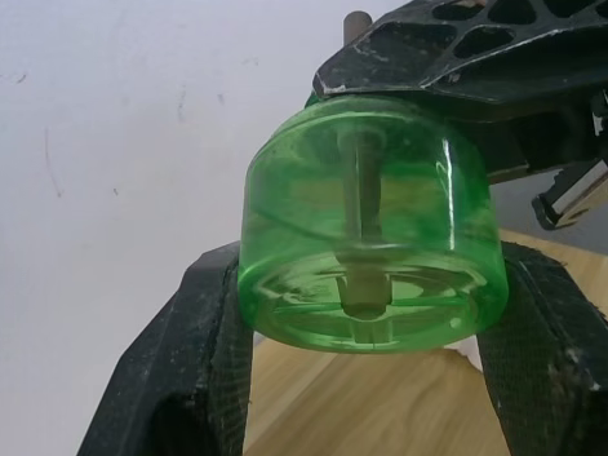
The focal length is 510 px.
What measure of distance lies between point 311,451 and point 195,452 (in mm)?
250

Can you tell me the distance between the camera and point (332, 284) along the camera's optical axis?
0.075m

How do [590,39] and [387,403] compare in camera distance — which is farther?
[387,403]

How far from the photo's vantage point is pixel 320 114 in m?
0.077

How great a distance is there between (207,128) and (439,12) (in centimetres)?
21.3

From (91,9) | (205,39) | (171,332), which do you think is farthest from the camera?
(205,39)

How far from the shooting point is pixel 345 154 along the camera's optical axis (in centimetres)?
7.4

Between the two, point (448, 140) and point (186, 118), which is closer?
point (448, 140)

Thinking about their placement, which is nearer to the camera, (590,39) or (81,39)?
(590,39)

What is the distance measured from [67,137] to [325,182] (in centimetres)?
18.3

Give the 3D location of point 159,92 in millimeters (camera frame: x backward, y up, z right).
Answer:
(-255, 68, -73)

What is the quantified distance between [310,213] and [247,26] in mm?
248

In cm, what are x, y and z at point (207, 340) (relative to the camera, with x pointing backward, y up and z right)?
(-6.6, -1.5, -1.3)

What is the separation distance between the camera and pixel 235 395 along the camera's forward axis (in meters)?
0.075

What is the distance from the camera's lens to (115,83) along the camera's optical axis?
234mm

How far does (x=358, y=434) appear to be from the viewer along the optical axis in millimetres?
300

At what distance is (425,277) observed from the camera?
0.232 ft

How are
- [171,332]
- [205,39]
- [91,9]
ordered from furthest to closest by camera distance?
[205,39] → [91,9] → [171,332]

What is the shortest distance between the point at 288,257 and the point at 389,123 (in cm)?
2.4

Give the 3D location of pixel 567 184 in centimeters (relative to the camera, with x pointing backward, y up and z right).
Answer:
(-12.5, 1.1, 6.6)

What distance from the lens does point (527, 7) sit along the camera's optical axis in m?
0.081

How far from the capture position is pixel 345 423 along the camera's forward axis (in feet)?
1.009

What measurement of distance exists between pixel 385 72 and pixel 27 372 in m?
0.223
